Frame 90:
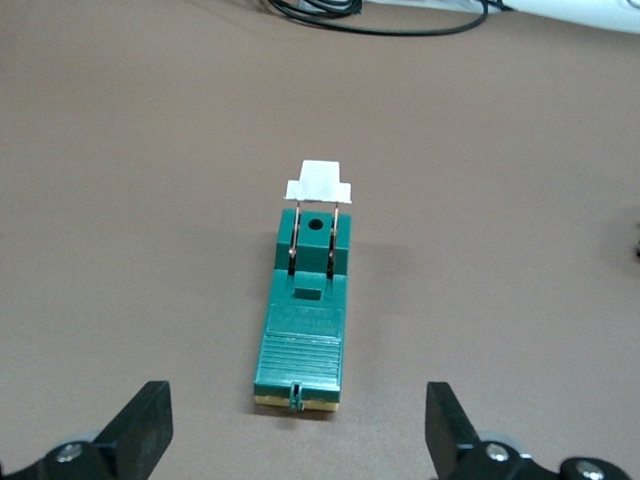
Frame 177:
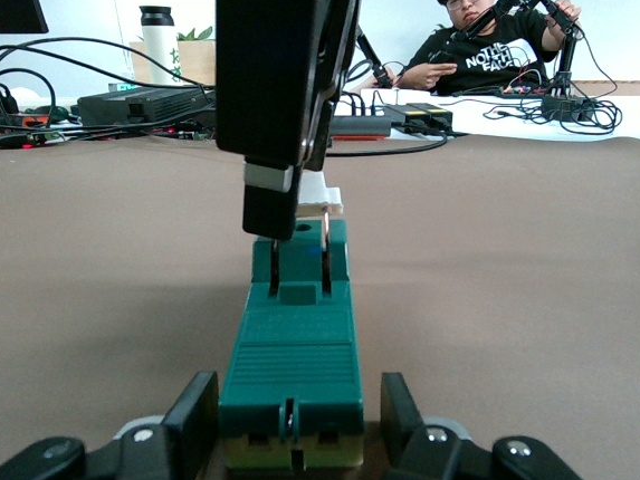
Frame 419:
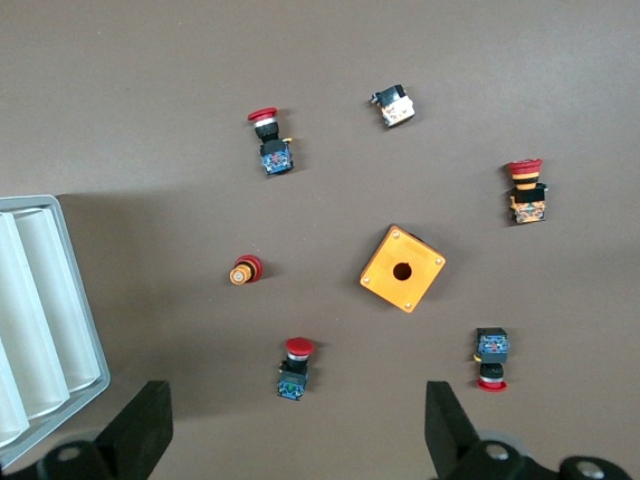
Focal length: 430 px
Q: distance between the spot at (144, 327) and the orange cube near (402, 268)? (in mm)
378 millimetres

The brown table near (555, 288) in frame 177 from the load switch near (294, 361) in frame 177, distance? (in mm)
171 millimetres

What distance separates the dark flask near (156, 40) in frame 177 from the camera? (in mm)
963 millimetres

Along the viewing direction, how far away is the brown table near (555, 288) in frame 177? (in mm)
237 millimetres

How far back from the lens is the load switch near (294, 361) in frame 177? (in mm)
142 millimetres

